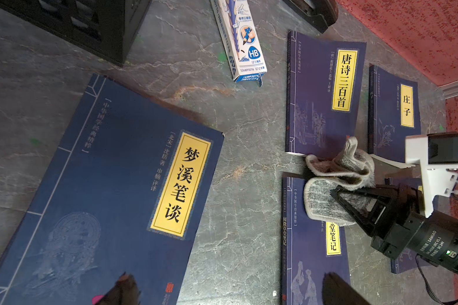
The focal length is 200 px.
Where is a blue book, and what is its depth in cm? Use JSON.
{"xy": [393, 92], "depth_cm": 43.1}
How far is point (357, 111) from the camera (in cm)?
33.0
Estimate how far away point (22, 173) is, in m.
0.162
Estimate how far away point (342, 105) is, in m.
0.328
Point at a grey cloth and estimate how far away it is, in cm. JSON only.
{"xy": [348, 171], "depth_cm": 27.6}
